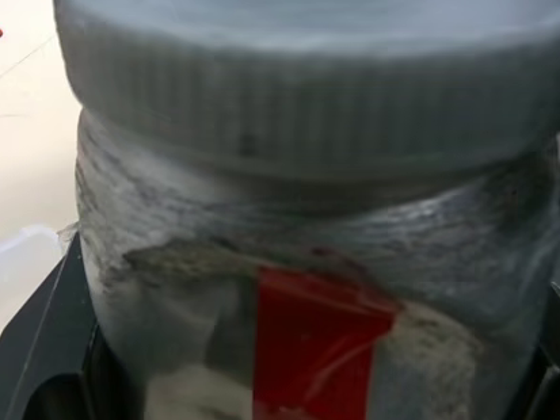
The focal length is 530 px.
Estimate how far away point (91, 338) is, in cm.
6.2
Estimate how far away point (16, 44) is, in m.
0.54
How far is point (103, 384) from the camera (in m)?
0.06
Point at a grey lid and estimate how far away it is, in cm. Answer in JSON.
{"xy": [312, 45], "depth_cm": 4.3}
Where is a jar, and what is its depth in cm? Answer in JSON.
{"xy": [327, 99], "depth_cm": 4.4}
